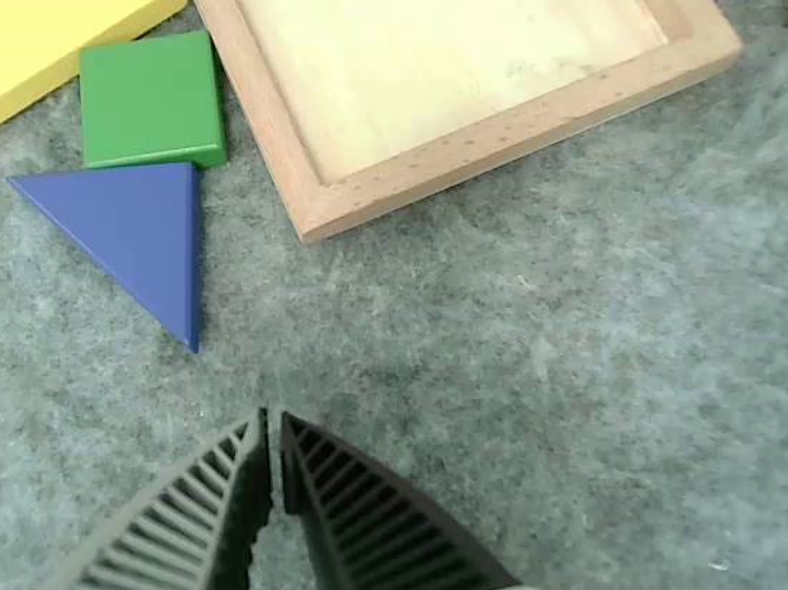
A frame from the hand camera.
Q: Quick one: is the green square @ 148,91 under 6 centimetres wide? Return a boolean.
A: true
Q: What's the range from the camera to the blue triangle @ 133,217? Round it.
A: roughly 15 centimetres
